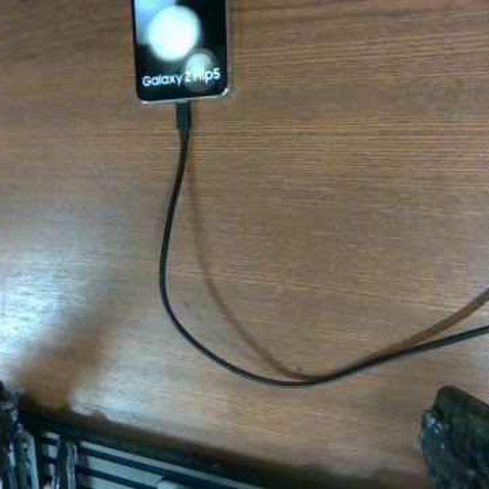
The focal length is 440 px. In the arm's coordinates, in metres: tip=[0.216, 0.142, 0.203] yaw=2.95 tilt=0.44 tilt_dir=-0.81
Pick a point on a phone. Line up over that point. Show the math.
Phone: at (179, 26)
Spot straight below the gripper: (340, 243)
Offset right in the image ≈ -0.111 m
Offset up in the image ≈ 0.142 m
Image right, in the arm's axes = (cos(yaw), sin(yaw)) = (cos(2.95), sin(2.95)) = (-0.982, 0.190)
Image up, in the arm's axes = (-sin(yaw), cos(yaw)) = (-0.190, -0.982)
Move = offset right × image right + offset up × image up = -0.111 × (-0.982, 0.190) + 0.142 × (-0.190, -0.982) = (0.082, -0.161) m
Goal = tip + move = (0.216, 0.142) + (0.082, -0.161) = (0.298, -0.019) m
Distance to move = √(0.082² + (-0.161)²) = 0.181 m
Already lined up (within 0.02 m)? 0.181 ≥ 0.02, so no
